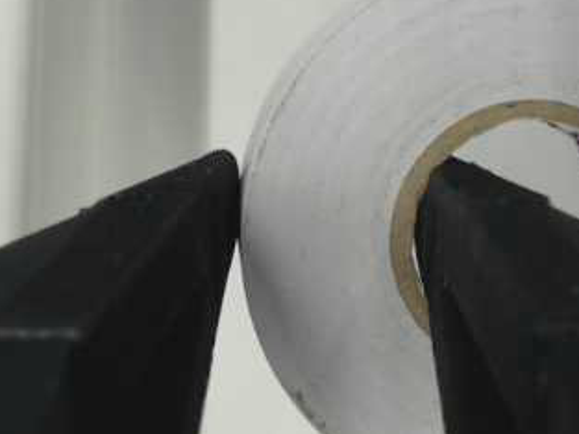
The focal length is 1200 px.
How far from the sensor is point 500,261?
0.345 feet

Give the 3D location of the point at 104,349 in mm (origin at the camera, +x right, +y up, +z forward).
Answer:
(-15, -11, 100)

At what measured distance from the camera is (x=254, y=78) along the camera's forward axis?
21.4 cm

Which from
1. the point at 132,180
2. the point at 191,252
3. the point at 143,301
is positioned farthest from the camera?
the point at 132,180

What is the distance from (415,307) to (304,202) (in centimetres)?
1.9

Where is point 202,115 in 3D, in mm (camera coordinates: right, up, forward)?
(-15, 18, 212)

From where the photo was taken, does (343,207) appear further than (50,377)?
Yes

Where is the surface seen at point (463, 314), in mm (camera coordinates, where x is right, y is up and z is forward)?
(17, -10, 119)

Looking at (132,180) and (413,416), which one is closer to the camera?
(413,416)

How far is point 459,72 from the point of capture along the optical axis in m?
0.15

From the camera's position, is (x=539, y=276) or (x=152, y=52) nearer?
(x=539, y=276)

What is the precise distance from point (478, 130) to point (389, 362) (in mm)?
31

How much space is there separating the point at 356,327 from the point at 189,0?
0.09 meters

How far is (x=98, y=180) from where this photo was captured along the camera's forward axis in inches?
8.02

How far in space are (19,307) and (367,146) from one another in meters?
0.06

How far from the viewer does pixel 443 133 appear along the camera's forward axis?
5.81 inches

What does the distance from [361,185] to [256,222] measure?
0.54 inches

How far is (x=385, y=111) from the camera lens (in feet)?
0.48

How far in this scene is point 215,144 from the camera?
0.695ft

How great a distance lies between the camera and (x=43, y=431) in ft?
0.28

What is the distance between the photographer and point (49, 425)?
0.280 feet

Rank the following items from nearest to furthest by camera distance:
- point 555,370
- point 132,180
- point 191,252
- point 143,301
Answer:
point 555,370, point 143,301, point 191,252, point 132,180

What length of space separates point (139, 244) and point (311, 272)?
0.04 metres
